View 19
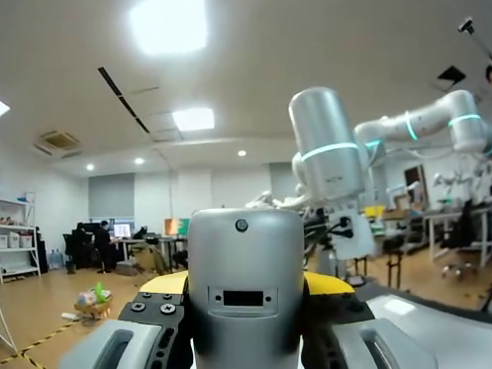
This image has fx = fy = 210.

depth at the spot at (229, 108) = 10 feet.
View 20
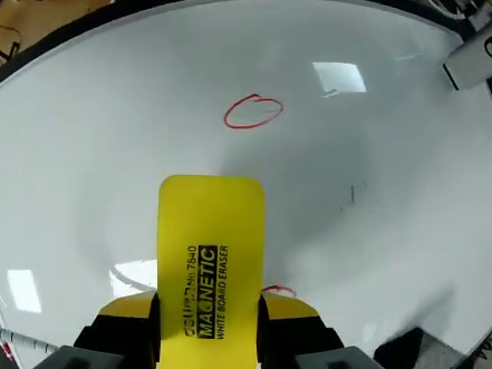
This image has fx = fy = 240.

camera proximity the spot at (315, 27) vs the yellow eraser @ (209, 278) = The yellow eraser @ (209, 278).
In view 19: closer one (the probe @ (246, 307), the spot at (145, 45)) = The probe @ (246, 307).
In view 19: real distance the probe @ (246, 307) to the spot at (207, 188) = 16 feet.
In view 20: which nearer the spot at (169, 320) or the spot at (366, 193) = The spot at (169, 320).
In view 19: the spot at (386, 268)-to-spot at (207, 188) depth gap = 8 feet.
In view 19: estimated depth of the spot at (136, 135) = 11 feet.
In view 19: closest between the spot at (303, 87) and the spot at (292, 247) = The spot at (292, 247).
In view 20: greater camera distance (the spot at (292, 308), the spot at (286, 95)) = The spot at (286, 95).
